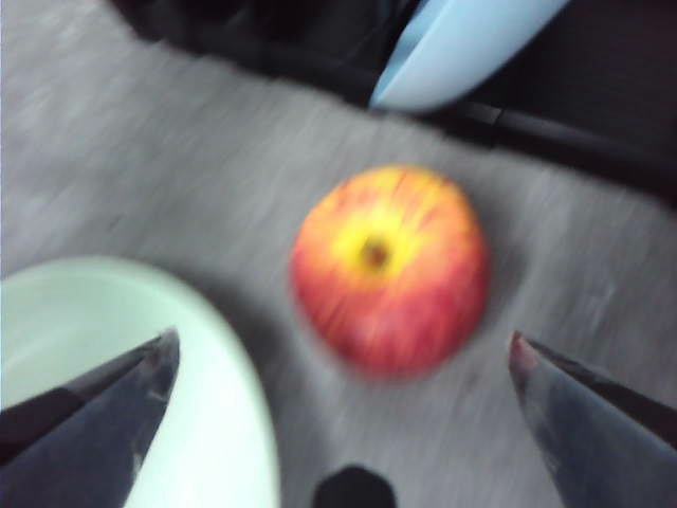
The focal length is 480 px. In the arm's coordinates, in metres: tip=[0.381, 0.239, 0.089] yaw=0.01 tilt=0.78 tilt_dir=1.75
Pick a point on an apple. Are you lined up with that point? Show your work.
Apple: at (388, 264)
Where the gripper would land, going straight down: (356, 357)
Offset right in the picture ≈ 0.011 m
Offset up in the picture ≈ 0.027 m
Picture right, in the arm's axes = (cos(yaw), sin(yaw)) = (cos(0.01), sin(0.01)) = (1.000, 0.010)
Picture up, in the arm's axes = (-sin(yaw), cos(yaw)) = (-0.010, 1.000)
Move = offset right * picture right + offset up * picture up = 0.011 * (1.000, 0.010) + 0.027 * (-0.010, 1.000) = (0.011, 0.027) m
Target = tip + move = (0.381, 0.239) + (0.011, 0.027) = (0.392, 0.266) m
Distance to move = sqrt(0.011^2 + 0.027^2) = 0.029 m
Lined up (within 0.02 m)? 0.029 >= 0.02, so no
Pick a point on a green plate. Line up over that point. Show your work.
Green plate: at (74, 312)
Where the gripper would land, going straight down: (356, 357)
Offset right in the picture ≈ -0.152 m
Offset up in the picture ≈ 0.037 m
Picture right, in the arm's axes = (cos(yaw), sin(yaw)) = (cos(0.01), sin(0.01)) = (1.000, 0.010)
Picture up, in the arm's axes = (-sin(yaw), cos(yaw)) = (-0.010, 1.000)
Move = offset right * picture right + offset up * picture up = -0.152 * (1.000, 0.010) + 0.037 * (-0.010, 1.000) = (-0.152, 0.035) m
Target = tip + move = (0.381, 0.239) + (-0.152, 0.035) = (0.229, 0.274) m
Distance to move = sqrt((-0.152)^2 + 0.035^2) = 0.156 m
Lined up before moving (within 0.02 m)? 0.156 >= 0.02, so no
